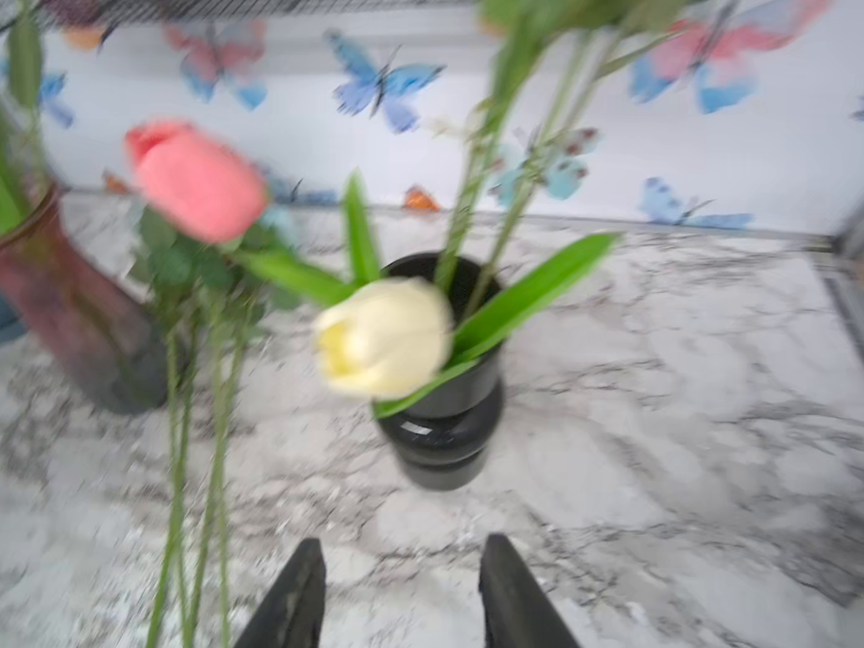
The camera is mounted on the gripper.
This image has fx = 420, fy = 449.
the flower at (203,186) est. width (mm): 31
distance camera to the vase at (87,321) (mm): 354
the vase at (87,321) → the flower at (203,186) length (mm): 291
